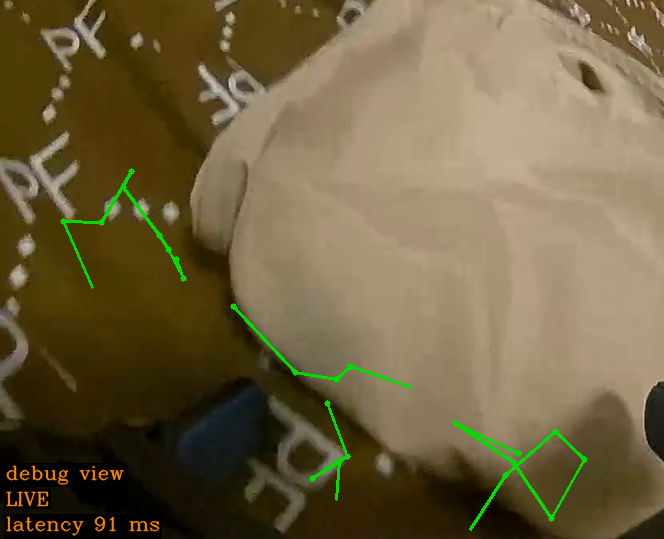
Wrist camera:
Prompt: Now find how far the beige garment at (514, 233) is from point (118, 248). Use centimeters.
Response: 11.2

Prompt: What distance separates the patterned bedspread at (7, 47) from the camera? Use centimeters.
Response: 18.0

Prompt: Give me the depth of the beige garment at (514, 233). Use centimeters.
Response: 16.2

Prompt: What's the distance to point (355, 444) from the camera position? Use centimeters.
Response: 15.2

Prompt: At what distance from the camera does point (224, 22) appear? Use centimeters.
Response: 23.7

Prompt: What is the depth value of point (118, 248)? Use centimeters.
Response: 16.2

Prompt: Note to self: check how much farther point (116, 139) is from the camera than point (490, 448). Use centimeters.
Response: 4.3

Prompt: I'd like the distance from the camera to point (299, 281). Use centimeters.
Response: 15.4

